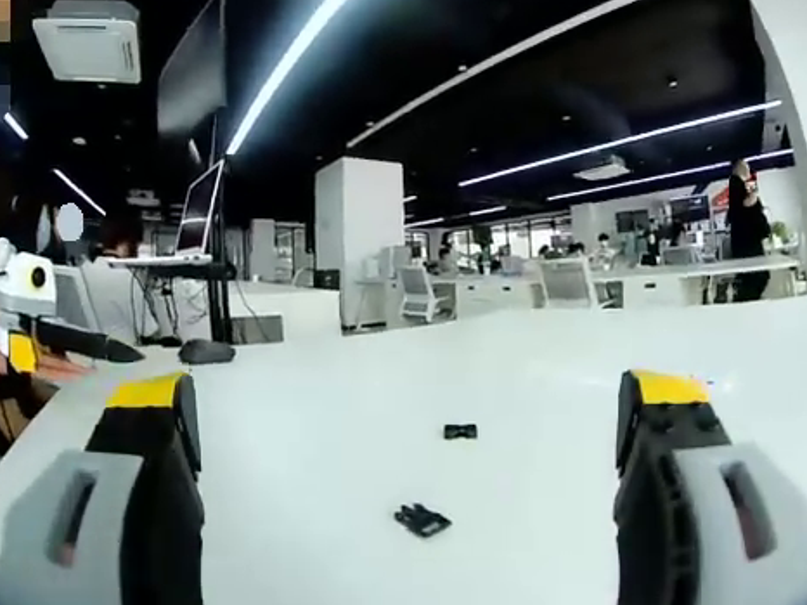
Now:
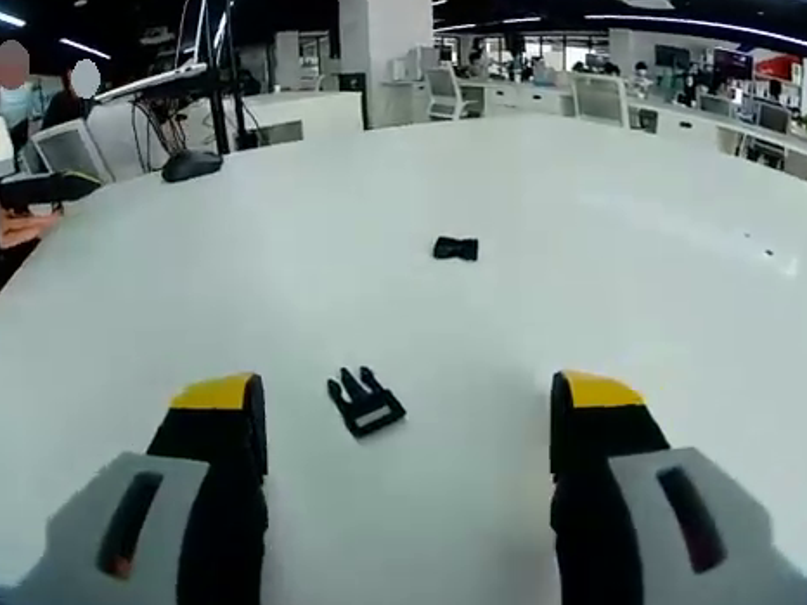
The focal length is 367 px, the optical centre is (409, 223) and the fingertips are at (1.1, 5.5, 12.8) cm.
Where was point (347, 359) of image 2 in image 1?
[400, 501]
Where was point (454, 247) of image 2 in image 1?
[458, 430]
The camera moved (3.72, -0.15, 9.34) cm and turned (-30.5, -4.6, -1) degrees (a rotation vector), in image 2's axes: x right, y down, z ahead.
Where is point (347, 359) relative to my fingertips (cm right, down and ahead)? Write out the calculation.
Match in image 1: (400, 501)
Lens distortion: too large to triangulate
Depth ≈ 15.1 cm
Right of the camera ≈ -2.7 cm
Down from the camera ≈ 5.9 cm
From the fingertips = (right, down, depth) - fingertips = (-2.7, 5.9, 15.1) - (1.1, 5.5, 12.8) = (-3.8, 0.4, 2.3) cm
Would closing now pinch that exact spot? no
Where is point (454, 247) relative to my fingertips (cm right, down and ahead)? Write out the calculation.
Match in image 1: (458, 430)
Lens distortion: too large to triangulate
Depth ≈ 23.3 cm
Right of the camera = (x - centre x) · depth / focal length = (454 - 409) · 23.3 / 367 = 2.9 cm
Down from the camera = (y - centre y) · depth / focal length = (247 - 223) · 23.3 / 367 = 1.5 cm
From the fingertips = (right, down, depth) - fingertips = (2.9, 1.5, 23.3) - (1.1, 5.5, 12.8) = (1.8, -4.0, 10.5) cm
Would closing now pinch that exact spot? no
